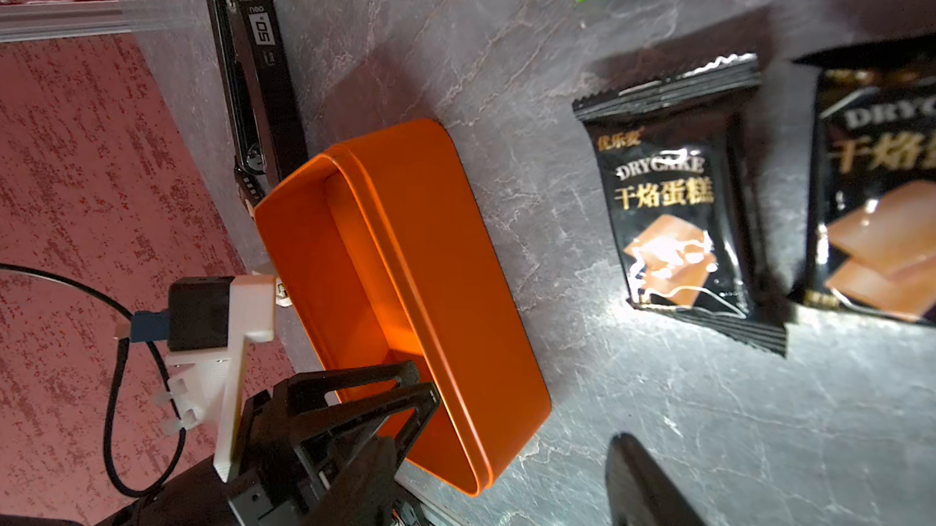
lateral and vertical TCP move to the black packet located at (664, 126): right by 5 cm and up by 6 cm
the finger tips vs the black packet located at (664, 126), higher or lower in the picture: lower
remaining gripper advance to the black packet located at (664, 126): 6 cm
